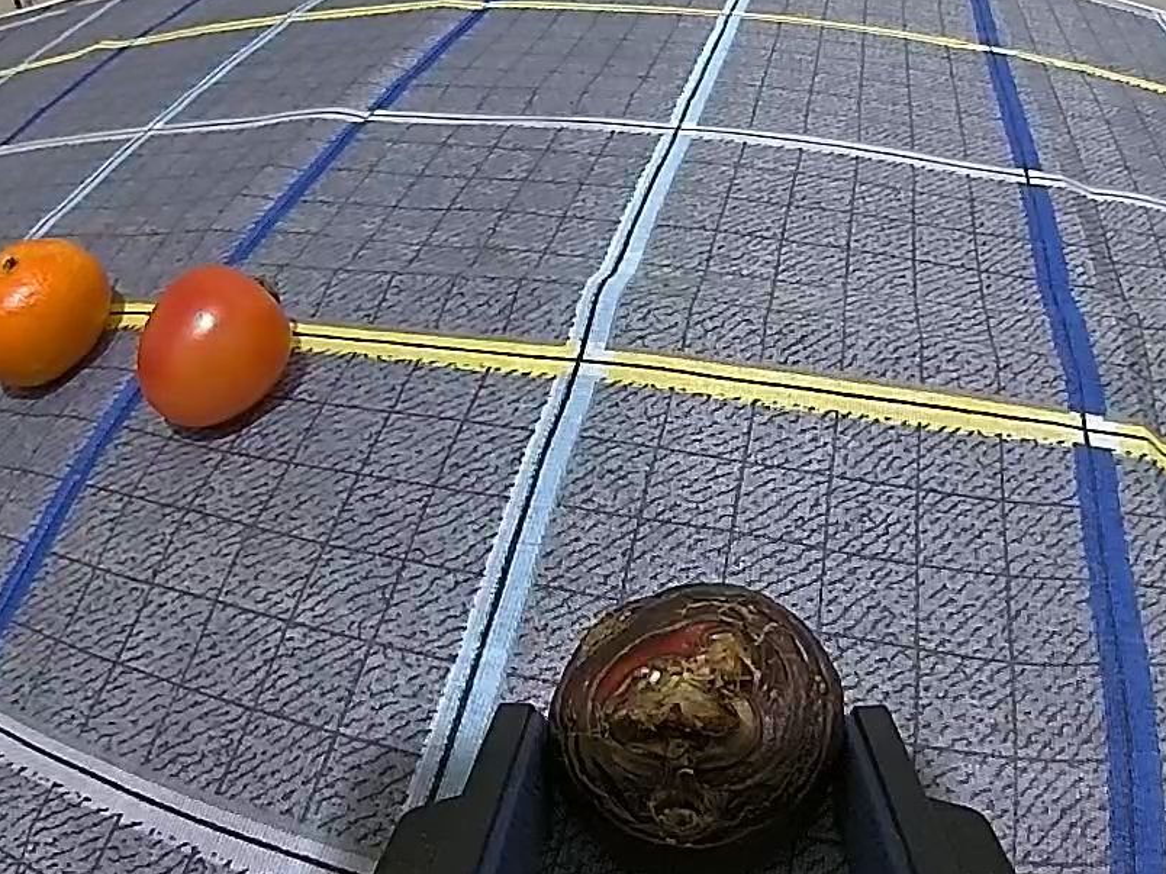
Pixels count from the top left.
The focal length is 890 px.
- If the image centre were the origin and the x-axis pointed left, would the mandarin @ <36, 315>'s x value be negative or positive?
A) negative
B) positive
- B) positive
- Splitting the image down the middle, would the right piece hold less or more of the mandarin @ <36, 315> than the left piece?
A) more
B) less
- B) less
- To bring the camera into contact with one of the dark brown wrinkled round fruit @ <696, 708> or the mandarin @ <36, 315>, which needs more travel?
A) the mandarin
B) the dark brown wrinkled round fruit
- A) the mandarin
